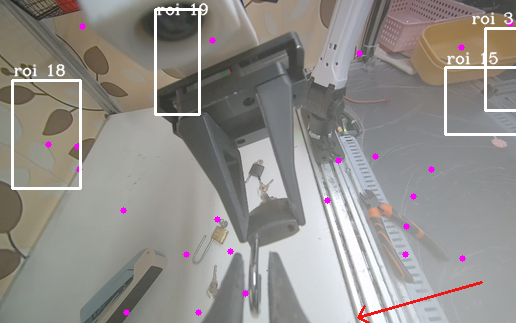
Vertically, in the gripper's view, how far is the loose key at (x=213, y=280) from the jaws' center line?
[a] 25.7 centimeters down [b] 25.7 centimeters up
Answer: [a]
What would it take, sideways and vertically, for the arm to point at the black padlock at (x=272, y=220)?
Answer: 1.0 centimeters right, 1.1 centimeters up.
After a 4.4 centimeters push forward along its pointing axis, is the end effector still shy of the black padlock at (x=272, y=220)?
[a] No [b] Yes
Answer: [a]
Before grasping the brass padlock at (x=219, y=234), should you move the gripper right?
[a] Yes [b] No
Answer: [b]
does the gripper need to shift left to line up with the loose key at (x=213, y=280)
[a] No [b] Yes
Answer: [b]
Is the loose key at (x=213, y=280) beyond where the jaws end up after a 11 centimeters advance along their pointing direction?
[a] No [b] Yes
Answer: [b]
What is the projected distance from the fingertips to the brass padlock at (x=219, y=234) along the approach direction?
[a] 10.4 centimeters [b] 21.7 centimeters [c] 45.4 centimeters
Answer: [b]
